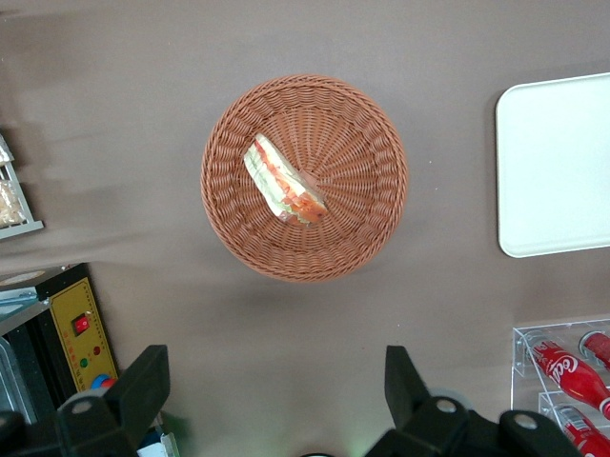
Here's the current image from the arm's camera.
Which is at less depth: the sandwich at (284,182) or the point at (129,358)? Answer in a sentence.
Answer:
I'd say the sandwich at (284,182).
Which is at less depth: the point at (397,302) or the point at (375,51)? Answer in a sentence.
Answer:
I'd say the point at (375,51).
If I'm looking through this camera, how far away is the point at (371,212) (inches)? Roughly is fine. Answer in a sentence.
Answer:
The point at (371,212) sits about 22 inches away.
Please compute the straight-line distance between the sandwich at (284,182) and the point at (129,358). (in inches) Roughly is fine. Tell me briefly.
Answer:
Roughly 17 inches.
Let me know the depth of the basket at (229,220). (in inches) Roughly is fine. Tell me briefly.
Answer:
Somewhere near 22 inches.
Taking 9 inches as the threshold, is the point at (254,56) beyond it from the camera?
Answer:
Yes
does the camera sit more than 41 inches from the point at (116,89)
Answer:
No
